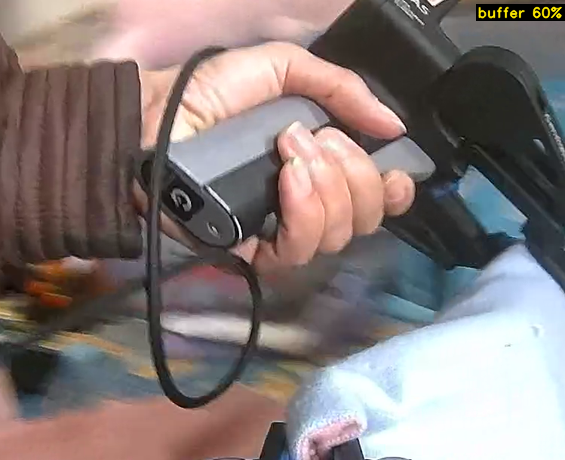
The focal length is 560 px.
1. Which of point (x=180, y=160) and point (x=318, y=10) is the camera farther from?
point (x=318, y=10)
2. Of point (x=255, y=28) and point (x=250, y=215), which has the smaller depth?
point (x=250, y=215)
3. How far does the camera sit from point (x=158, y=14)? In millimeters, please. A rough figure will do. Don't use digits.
one thousand eight millimetres
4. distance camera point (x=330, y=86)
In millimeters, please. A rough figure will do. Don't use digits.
two hundred forty-four millimetres
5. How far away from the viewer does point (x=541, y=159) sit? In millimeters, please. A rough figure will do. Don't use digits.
two hundred twenty-eight millimetres
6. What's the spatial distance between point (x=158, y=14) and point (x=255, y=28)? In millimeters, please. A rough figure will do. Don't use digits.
two hundred four millimetres
